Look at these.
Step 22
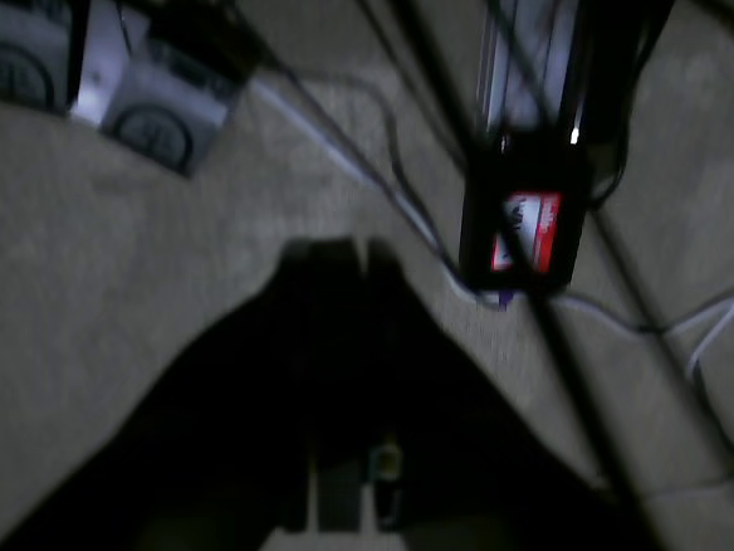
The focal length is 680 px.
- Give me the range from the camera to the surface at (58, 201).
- 68.8 centimetres
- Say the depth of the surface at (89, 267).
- 73.0 centimetres
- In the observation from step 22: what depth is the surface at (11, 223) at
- 69.7 centimetres
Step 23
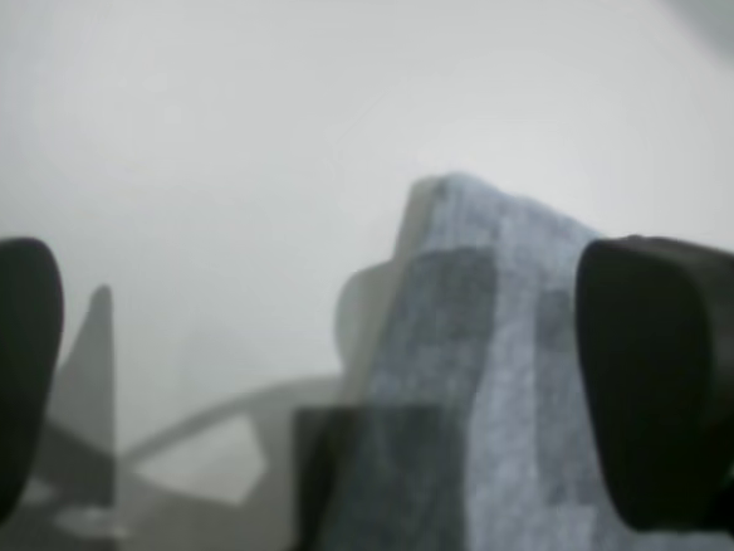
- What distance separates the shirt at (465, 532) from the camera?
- 15.6 centimetres
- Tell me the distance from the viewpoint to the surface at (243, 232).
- 15.1 centimetres
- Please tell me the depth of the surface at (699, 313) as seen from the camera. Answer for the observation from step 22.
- 83.1 centimetres
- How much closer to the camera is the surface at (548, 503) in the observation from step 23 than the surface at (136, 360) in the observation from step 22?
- 64.7 centimetres
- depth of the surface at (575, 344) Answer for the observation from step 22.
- 85.0 centimetres
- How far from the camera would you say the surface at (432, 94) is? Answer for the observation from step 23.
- 15.4 centimetres
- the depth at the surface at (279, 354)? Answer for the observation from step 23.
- 15.4 centimetres
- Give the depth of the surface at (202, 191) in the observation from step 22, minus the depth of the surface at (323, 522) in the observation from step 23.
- 53.6 centimetres
